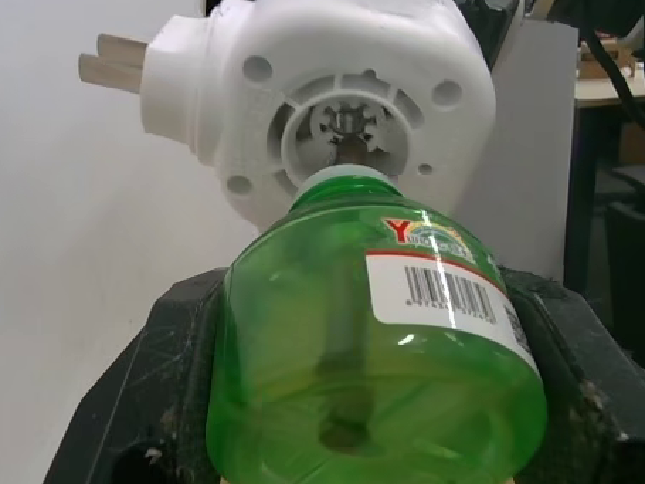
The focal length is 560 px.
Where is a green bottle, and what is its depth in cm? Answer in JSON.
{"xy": [379, 391], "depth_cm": 6.3}
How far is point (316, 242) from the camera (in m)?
0.07
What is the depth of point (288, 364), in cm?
6.4
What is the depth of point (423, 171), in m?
0.12
